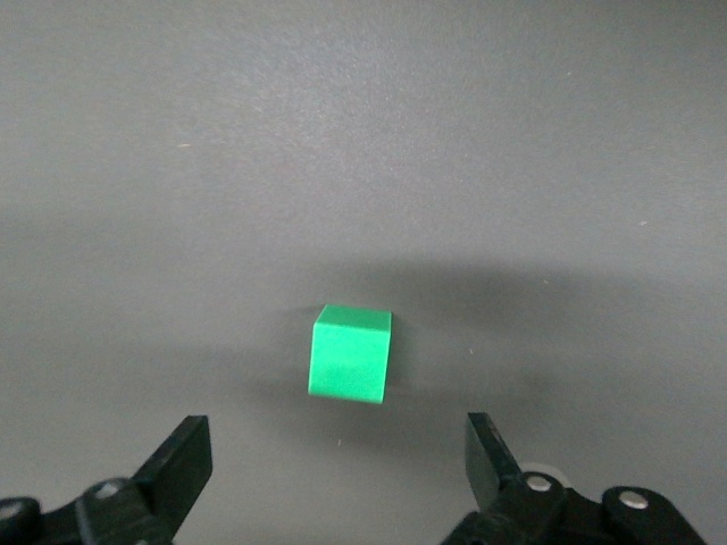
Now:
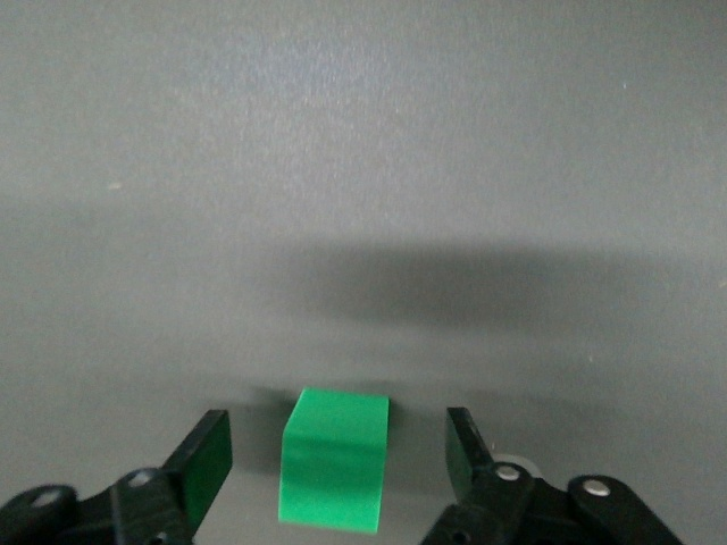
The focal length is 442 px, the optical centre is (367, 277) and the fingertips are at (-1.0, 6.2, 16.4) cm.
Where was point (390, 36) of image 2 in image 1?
[396, 34]
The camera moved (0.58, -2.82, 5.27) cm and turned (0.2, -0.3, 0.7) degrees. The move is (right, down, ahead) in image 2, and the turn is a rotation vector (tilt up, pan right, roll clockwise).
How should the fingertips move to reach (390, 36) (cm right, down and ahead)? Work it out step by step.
In image 1: (396, 34)
Lens distortion: small
Corrected for the turn = (396, 34) rotated by (-0.2, 0.3, -0.7) degrees = (395, 36)
Parallax in x = 395 - 390 = 5 px, too small to triangulate
Depth ≈ 15.1 cm
Right of the camera = (x - centre x) * depth / focal length = (390 - 367) * 15.1 / 442 = 0.8 cm
Down from the camera = (y - centre y) * depth / focal length = (36 - 277) * 15.1 / 442 = -8.2 cm
Offset = (right, down, depth) - fingertips = (0.8, -8.2, 15.1) - (-1.0, 6.2, 16.4) = (1.8, -14.4, -1.3) cm
If I closed now, would that point be between the fingertips? no
